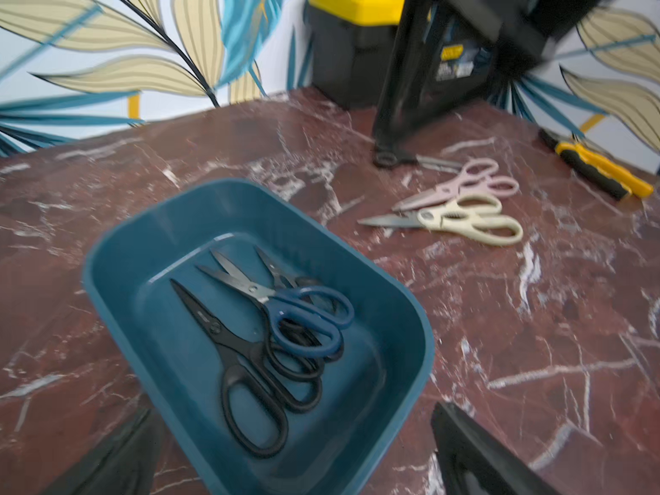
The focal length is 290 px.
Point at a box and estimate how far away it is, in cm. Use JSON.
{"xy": [128, 282], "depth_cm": 25.6}
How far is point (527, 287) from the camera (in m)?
0.300
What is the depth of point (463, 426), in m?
0.080
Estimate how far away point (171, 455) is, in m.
0.194
